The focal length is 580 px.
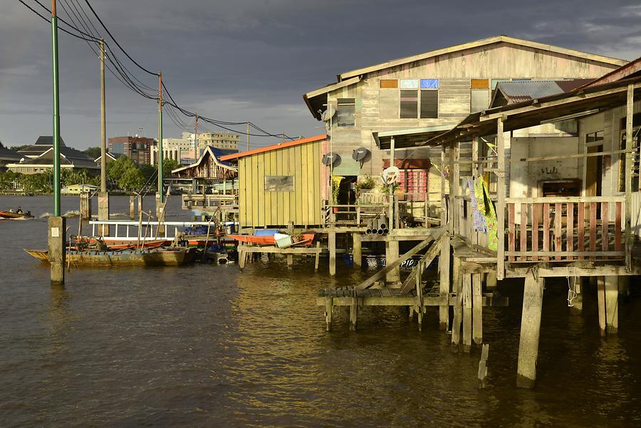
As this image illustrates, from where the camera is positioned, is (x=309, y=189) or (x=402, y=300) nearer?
(x=402, y=300)

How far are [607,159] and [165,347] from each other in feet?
43.4

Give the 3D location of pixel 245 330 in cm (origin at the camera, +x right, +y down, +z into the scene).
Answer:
(-213, 329, 1644)

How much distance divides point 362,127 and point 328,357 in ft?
50.7

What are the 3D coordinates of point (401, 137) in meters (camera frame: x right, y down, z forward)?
(2.83, -2.67, 20.31)

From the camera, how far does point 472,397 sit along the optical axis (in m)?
11.1

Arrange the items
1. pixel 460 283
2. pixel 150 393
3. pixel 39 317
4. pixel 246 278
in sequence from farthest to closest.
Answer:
pixel 246 278
pixel 39 317
pixel 460 283
pixel 150 393

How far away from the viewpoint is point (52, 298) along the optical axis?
2106 centimetres

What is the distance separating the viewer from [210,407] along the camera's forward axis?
36.3 feet

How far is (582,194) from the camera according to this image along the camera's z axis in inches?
727

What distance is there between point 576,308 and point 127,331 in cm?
1303

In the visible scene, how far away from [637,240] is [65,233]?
1873 centimetres

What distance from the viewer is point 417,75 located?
26938 millimetres

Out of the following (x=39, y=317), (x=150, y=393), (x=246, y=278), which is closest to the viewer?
(x=150, y=393)

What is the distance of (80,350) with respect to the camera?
14688 mm

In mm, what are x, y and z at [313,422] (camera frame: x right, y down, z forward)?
(-120, 3715, 10328)

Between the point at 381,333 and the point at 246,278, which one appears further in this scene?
the point at 246,278

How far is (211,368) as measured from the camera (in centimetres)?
1320

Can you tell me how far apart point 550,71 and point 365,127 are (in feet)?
28.9

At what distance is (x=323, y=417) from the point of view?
10.5 m

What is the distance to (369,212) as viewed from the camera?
1034 inches

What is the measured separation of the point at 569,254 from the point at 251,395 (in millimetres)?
6624

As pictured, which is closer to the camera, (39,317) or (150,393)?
(150,393)
